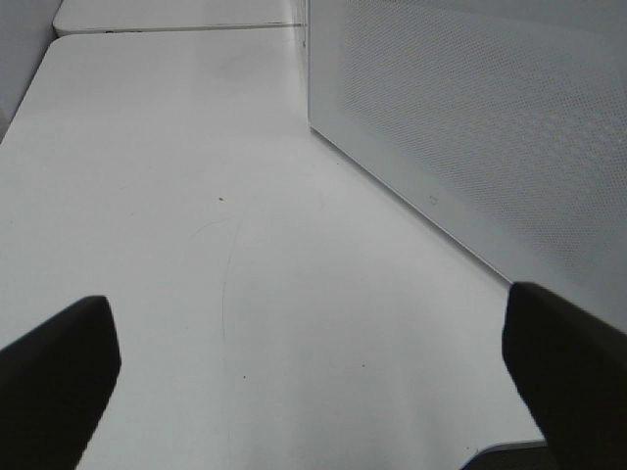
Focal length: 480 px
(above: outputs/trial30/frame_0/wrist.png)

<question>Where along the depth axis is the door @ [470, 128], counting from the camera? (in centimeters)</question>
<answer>35.7 centimeters</answer>
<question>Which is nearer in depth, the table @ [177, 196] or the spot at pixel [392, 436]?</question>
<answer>The spot at pixel [392, 436]</answer>
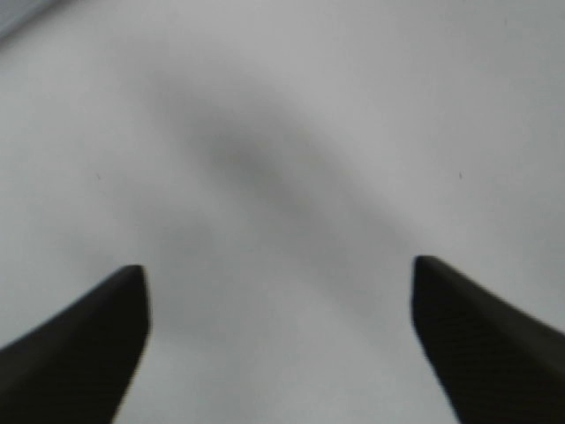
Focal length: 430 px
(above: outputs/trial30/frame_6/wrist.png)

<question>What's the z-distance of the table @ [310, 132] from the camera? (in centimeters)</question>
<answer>22.5 centimeters</answer>
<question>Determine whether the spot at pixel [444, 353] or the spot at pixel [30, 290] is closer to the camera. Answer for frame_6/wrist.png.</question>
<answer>The spot at pixel [444, 353]</answer>
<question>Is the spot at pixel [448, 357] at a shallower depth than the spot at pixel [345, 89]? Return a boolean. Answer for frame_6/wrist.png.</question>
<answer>True</answer>
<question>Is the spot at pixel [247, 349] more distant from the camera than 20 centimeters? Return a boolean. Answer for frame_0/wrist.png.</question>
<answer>True</answer>
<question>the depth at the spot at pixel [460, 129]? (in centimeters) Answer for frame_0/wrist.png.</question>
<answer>36.6 centimeters</answer>
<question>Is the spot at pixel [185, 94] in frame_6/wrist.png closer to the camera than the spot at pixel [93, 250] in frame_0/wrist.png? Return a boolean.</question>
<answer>True</answer>
